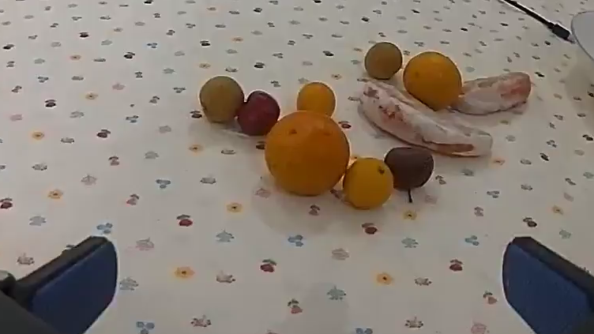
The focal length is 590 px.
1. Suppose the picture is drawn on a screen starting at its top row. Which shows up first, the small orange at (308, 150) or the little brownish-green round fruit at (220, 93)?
the little brownish-green round fruit
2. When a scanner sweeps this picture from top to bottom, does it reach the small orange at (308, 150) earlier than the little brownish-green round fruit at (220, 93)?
no
